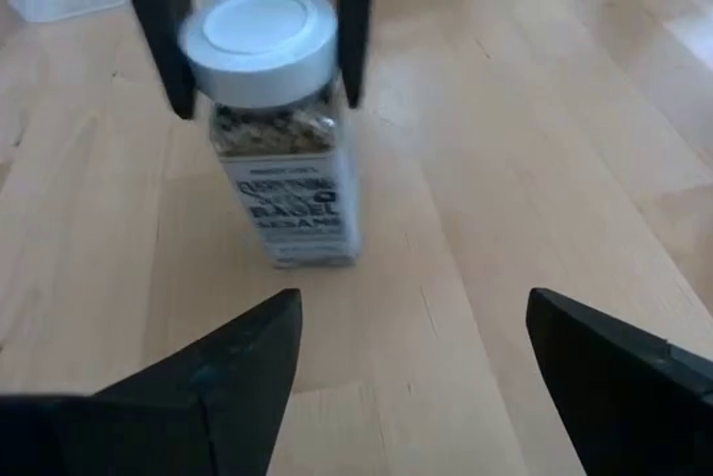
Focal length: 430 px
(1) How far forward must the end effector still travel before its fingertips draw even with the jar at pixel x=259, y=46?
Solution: 3.1 cm
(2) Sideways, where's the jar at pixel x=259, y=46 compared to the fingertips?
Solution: Left by 4.3 cm
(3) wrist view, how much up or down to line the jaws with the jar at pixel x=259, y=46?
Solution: Up by 6.4 cm
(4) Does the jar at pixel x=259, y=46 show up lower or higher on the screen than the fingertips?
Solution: Higher
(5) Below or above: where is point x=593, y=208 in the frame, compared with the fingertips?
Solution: Above
